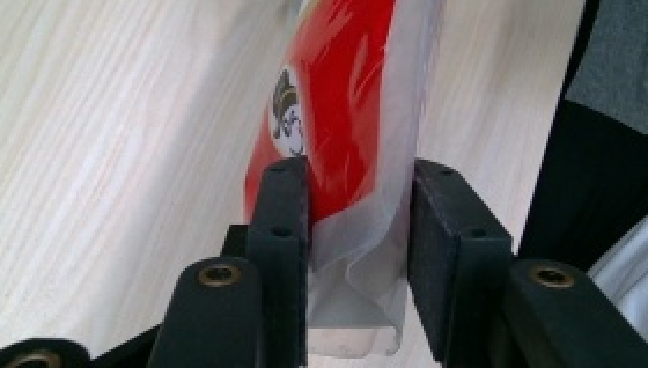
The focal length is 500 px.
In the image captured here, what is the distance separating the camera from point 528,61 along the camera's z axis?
38.1 centimetres

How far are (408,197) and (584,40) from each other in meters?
0.423

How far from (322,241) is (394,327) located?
0.026m

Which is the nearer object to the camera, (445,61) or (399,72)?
(399,72)

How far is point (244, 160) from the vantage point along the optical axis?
1.099 ft

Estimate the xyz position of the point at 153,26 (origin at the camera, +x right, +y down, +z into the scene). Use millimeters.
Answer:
(-120, -111, 357)

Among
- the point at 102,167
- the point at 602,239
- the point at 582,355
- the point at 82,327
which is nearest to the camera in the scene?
the point at 582,355

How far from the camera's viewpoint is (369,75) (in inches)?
4.42

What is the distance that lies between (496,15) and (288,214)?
0.357m

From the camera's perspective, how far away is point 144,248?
12.26 inches

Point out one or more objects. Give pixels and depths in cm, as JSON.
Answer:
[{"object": "pouch", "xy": [350, 63], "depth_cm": 11.9}]

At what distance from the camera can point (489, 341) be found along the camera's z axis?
8.5 centimetres

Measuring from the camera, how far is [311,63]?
134 millimetres

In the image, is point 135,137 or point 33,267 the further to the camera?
point 135,137

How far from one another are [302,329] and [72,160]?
0.285 m

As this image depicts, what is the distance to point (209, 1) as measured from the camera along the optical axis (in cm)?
36.8

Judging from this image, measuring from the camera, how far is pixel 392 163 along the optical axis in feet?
0.343

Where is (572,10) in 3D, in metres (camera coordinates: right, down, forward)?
(0.197, -0.137, 0.400)
